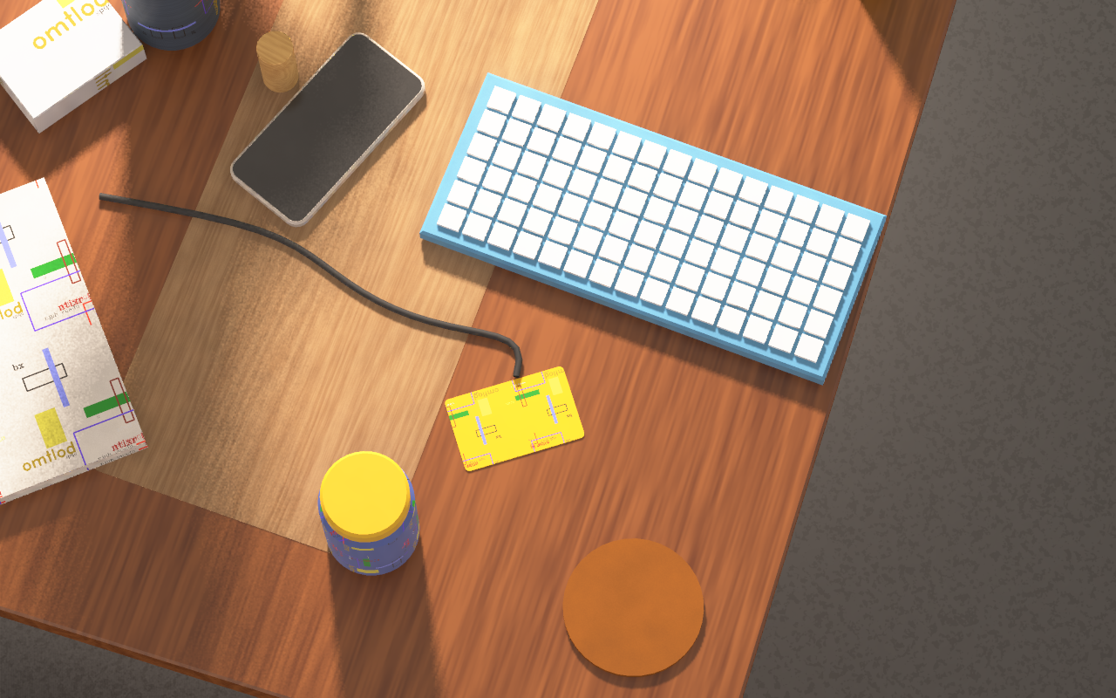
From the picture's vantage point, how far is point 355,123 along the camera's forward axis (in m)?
2.426

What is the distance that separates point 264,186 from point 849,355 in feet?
3.249

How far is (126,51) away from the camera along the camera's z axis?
2.424m

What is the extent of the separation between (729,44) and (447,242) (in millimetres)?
253

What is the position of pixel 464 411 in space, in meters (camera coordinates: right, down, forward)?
(-0.065, 0.043, 2.369)

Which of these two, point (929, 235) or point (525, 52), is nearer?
point (525, 52)

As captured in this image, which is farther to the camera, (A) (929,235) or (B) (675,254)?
(A) (929,235)

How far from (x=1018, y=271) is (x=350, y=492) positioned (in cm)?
120.4

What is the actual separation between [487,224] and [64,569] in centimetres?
37.7

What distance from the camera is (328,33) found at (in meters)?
2.457

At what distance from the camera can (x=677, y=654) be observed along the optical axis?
2312 millimetres

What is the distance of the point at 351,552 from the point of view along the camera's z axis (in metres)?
2.275

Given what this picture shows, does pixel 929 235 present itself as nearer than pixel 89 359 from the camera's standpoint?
No

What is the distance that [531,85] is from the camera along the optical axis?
244.3 centimetres

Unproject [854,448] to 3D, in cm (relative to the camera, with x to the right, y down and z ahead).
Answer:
(28.0, 9.4, 323.9)

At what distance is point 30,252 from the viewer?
239.2 centimetres

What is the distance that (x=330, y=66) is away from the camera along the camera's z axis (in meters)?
2.440
